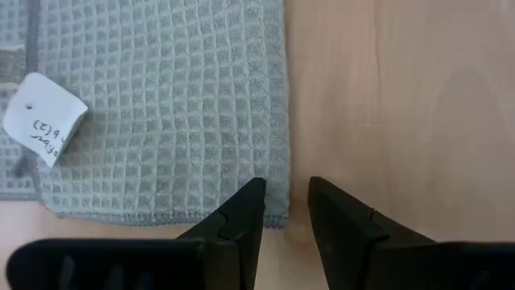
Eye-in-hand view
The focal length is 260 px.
Which do the jaws come closer to, the light grey towel at <170, 64> or the care label?
light grey towel
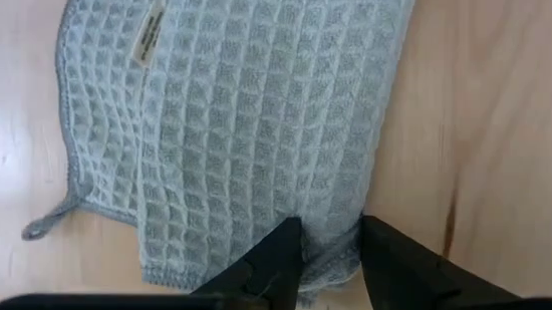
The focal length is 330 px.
Which do the jaws come closer to, the care label or the light grey towel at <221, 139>?
light grey towel
